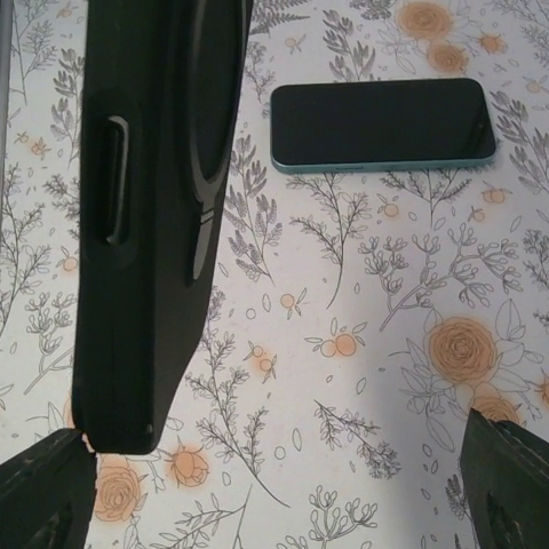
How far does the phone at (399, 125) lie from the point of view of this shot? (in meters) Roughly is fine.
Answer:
The phone at (399, 125) sits about 0.33 m away.
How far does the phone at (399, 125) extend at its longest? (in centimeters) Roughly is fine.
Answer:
My estimate is 14 cm.
